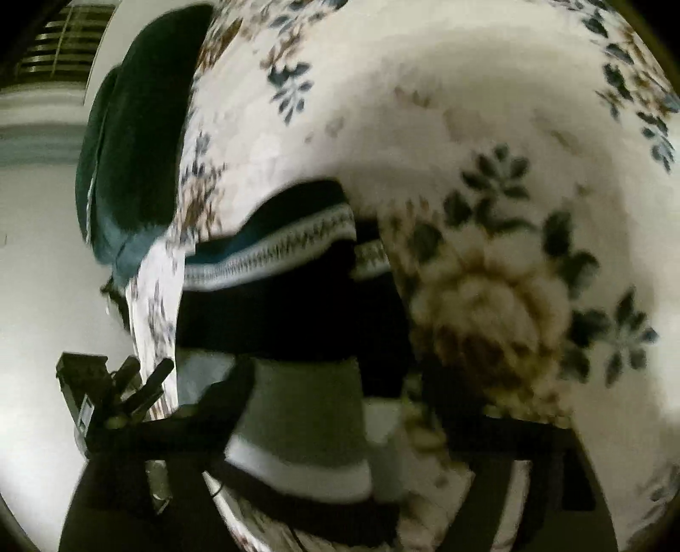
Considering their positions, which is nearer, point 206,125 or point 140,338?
point 206,125

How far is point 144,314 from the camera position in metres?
0.611

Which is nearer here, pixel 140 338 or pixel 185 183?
pixel 185 183

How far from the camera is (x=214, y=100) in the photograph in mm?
321

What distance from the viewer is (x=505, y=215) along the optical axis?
119 millimetres

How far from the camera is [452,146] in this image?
0.134 meters

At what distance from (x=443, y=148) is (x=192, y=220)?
36.3 centimetres

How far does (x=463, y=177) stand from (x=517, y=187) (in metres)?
0.034

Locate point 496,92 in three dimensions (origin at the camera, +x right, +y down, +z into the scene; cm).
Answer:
(10.4, -12.8, 10.9)

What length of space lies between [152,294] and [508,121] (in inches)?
27.81

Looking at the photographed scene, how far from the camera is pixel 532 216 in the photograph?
0.109 metres

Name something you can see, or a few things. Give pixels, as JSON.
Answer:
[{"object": "cloth", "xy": [305, 428]}]

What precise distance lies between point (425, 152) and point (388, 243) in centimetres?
6.7

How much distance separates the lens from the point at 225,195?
0.951 ft

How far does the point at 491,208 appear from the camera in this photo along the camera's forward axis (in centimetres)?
12.4

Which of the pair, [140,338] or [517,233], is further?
[140,338]

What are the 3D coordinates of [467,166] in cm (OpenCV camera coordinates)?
(7.8, -7.4, 13.0)

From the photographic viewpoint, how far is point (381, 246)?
0.542 feet
